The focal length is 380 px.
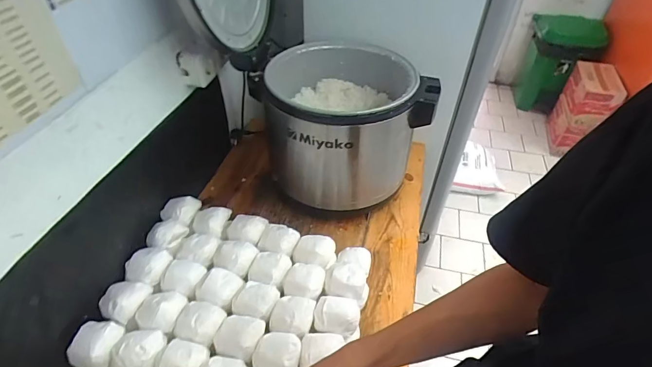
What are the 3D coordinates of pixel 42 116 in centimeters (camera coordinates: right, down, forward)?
(-40.4, -9.6, 53.9)

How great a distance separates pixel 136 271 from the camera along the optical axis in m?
0.74

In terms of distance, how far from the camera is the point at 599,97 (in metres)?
2.00

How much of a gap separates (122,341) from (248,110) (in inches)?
28.83

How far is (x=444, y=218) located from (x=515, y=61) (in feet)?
4.75

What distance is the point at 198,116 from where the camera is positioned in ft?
3.20

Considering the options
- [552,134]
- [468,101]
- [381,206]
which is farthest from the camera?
[552,134]

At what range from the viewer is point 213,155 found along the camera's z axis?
42.98 inches

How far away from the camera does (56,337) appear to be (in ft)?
2.10

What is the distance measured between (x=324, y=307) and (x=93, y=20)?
63.8 cm

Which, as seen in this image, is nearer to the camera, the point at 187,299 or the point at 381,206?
the point at 187,299

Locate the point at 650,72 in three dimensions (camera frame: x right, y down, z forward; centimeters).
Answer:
(164.7, -56.2, 192.1)

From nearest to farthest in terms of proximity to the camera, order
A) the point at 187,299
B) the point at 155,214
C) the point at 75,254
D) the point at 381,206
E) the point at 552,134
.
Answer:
the point at 75,254
the point at 187,299
the point at 155,214
the point at 381,206
the point at 552,134

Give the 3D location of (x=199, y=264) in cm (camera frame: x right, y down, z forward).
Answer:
(-26.0, 16.5, 77.6)

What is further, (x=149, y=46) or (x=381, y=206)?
(x=381, y=206)

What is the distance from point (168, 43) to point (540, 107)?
7.739 ft

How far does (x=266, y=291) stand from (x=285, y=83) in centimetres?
53.9

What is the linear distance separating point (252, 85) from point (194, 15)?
21.1 centimetres

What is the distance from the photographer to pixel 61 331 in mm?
645

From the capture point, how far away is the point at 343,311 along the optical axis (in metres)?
0.69

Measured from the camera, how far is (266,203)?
3.239 feet

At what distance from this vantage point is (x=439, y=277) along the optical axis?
1612 mm

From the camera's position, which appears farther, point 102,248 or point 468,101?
point 468,101
